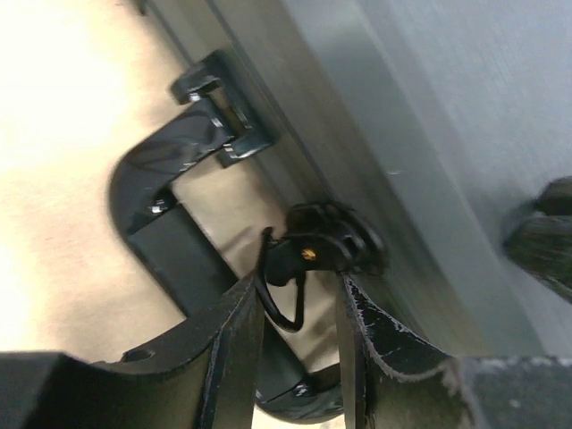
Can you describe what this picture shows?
A gripper with dark fingers is close to the side of a grey case with black fittings and a black handle, above a light tan surface.
Along the viewing direction, how far away is the case handle at (177, 171)? Reply in plain English.
139 mm from the camera.
Which one is closer up, the spot at pixel (441, 281) or the black latch at (330, 246)? Reply in plain English.
the spot at pixel (441, 281)
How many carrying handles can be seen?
Just one
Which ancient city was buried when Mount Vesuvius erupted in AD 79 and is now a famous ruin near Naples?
The city was Pompeii.
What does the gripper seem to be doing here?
It seems to be reaching for a black fitting on the side of the case, perhaps to work a latch.
